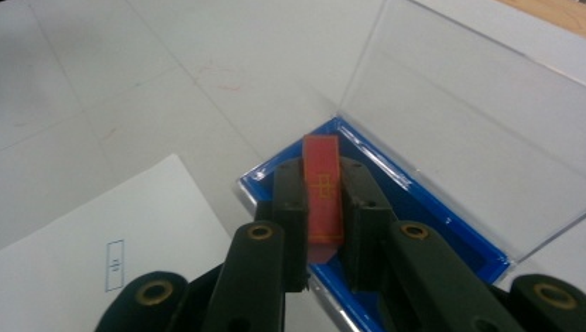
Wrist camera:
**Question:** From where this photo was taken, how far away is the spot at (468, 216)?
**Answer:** About 188 mm

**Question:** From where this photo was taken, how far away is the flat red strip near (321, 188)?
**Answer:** About 91 mm

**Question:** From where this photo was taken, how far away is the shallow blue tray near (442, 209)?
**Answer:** About 172 mm

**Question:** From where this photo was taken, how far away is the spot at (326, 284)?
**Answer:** About 157 mm

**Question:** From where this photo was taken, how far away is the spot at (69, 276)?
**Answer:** About 180 mm

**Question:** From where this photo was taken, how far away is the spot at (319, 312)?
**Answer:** About 162 mm

